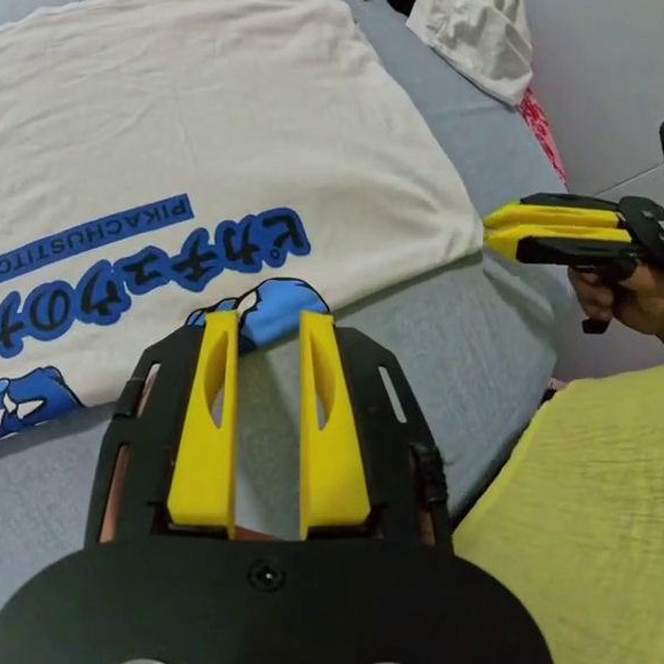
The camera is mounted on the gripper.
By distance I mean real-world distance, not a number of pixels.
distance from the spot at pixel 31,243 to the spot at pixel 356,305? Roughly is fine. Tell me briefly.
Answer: It's about 23 cm.
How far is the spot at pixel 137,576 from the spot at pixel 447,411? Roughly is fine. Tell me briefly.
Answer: ~26 cm
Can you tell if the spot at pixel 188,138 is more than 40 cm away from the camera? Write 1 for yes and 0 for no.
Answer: 0
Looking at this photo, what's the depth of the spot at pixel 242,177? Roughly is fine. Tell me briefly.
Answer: Roughly 21 cm from the viewpoint.
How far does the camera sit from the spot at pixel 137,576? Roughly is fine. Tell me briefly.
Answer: It's 4 cm away.
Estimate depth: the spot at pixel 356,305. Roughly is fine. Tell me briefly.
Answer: I'd say 24 cm.
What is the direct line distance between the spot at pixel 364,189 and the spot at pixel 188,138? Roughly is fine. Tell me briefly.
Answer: It comes to 14 cm.
